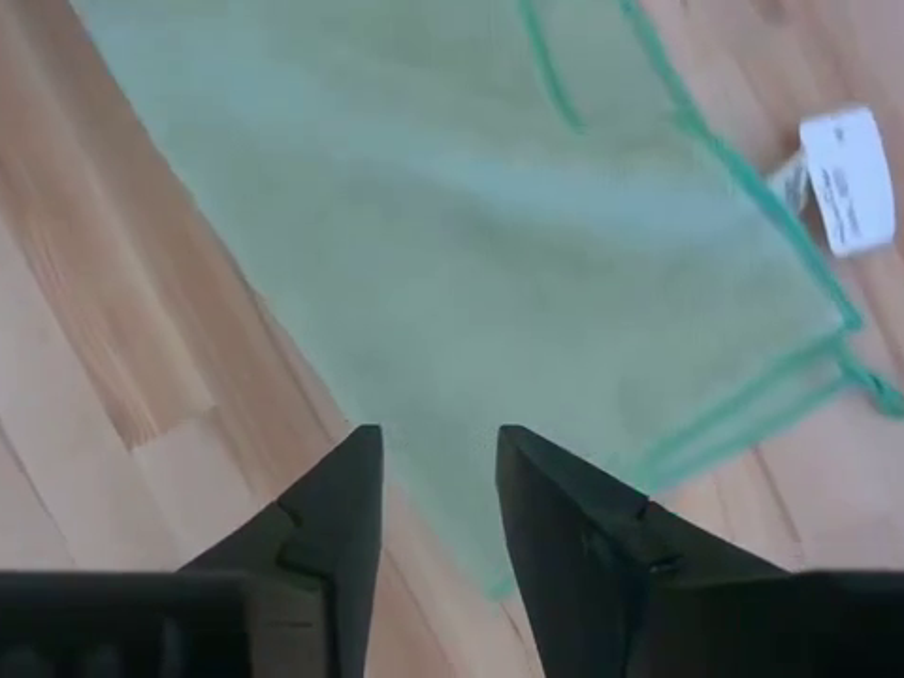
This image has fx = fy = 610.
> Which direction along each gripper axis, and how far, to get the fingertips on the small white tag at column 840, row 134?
right by 6.3 inches, then up by 1.9 inches, then forward by 5.6 inches
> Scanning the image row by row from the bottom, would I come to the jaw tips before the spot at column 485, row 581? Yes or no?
no
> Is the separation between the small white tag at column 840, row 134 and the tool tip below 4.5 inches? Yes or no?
no
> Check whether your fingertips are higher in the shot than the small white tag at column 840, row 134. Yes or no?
no
